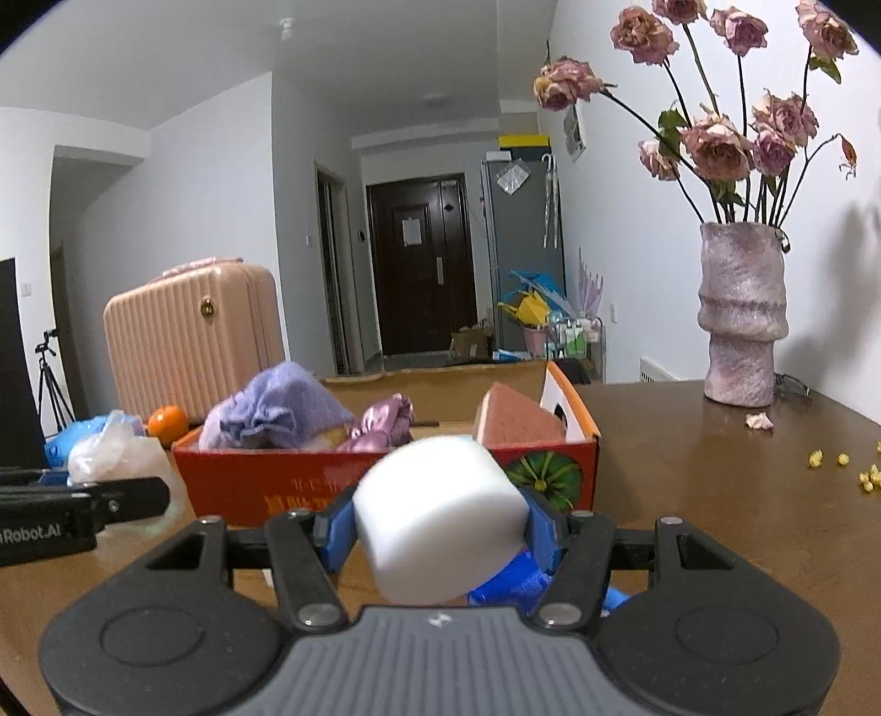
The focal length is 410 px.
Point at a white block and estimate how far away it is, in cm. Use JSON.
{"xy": [439, 513], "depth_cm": 10.5}
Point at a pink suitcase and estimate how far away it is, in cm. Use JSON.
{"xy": [194, 334], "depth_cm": 50.5}
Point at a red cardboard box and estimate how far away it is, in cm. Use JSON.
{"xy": [240, 486], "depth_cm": 28.1}
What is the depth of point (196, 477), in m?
0.286
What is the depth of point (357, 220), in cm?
426.2
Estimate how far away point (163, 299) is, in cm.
49.3
